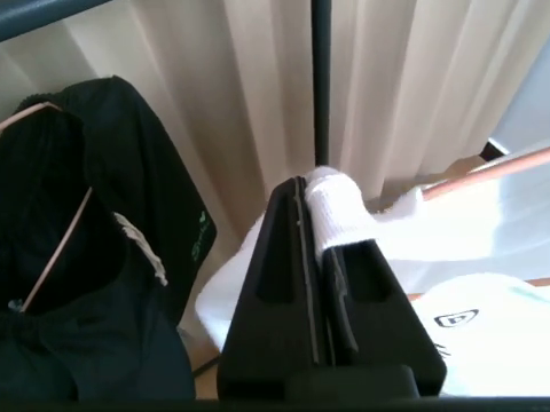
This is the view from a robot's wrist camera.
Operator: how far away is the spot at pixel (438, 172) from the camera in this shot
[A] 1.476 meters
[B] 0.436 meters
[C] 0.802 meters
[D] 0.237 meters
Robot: A
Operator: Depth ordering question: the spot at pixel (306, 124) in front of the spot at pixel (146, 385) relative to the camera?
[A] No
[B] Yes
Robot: A
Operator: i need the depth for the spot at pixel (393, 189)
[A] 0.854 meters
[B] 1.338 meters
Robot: B
